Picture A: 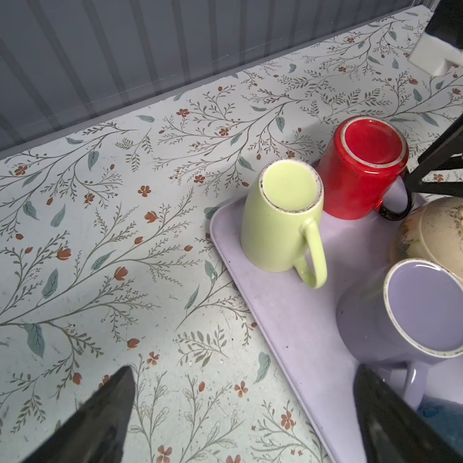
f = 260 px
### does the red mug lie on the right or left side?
Right

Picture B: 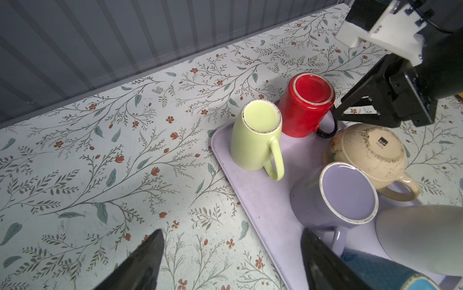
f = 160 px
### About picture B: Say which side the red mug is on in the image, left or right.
Right

